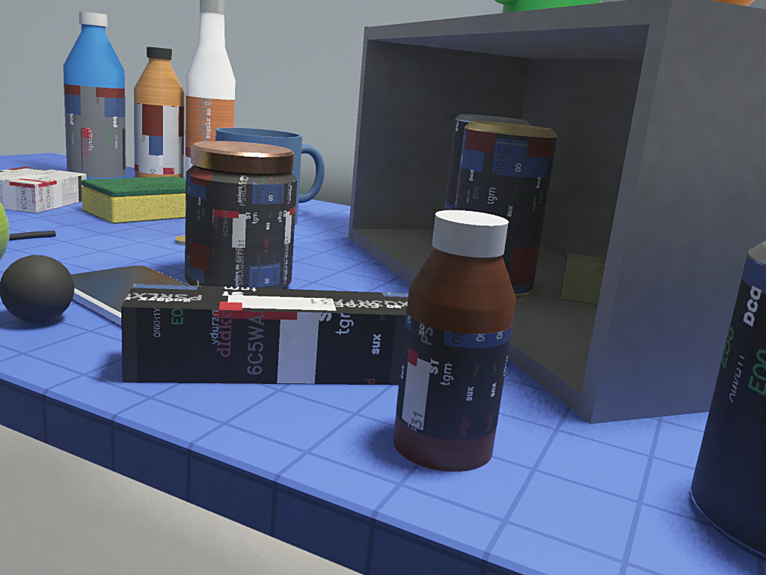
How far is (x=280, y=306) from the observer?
359mm

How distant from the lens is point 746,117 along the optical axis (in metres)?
0.330

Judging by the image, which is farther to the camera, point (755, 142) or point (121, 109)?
point (121, 109)

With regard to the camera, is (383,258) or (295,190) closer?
(295,190)

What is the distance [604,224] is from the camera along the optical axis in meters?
0.610

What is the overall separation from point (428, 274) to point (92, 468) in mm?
1796

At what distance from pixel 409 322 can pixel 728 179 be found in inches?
6.85

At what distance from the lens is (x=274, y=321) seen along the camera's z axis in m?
0.355

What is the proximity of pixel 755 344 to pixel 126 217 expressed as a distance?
1.911ft

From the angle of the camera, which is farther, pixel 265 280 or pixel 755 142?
pixel 265 280

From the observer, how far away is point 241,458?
29.3 centimetres

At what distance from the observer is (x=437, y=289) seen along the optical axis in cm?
28.2

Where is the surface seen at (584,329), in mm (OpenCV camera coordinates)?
(132, 28, 462)

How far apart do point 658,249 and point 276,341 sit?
0.193m

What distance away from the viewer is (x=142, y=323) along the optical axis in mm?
343

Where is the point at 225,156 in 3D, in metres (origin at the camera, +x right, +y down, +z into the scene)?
(-0.104, -0.086, 0.463)

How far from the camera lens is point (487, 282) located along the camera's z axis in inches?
11.05
